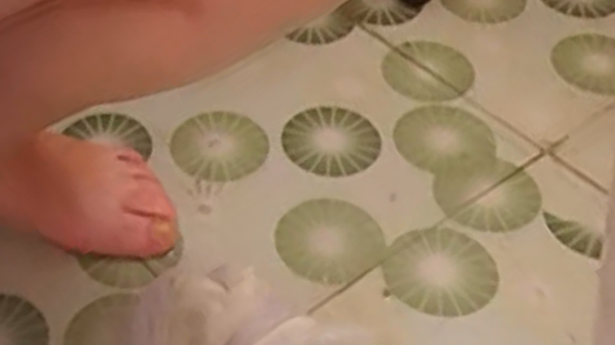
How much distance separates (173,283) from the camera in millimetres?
577

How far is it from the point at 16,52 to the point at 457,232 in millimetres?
356

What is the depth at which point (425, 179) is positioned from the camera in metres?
0.698

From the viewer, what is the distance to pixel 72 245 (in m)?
0.611

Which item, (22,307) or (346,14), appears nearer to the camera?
(22,307)

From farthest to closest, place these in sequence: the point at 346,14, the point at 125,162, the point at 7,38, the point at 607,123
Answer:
the point at 346,14 → the point at 607,123 → the point at 125,162 → the point at 7,38

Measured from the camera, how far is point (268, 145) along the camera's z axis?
71.2 cm

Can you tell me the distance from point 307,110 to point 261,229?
0.126 meters

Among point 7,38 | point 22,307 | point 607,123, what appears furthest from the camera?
point 607,123

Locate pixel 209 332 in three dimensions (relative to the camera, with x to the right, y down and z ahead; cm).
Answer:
(-5.8, 9.5, 54.0)

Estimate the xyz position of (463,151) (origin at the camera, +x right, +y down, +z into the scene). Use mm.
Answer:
(116, -16, 719)

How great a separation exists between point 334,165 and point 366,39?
0.152 m

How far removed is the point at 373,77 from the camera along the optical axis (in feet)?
2.533

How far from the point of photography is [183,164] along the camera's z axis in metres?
0.693

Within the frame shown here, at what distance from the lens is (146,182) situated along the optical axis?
2.133ft

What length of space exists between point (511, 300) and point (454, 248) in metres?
0.053

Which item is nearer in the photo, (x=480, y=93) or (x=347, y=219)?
(x=347, y=219)

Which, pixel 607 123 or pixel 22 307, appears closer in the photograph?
pixel 22 307

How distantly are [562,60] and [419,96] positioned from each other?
13.2cm

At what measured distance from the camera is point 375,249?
65.0 cm

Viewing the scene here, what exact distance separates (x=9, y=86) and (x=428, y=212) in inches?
13.38

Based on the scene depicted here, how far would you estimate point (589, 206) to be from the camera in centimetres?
68.5

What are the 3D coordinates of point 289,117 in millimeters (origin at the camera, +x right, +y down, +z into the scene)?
(-15, -43, 734)
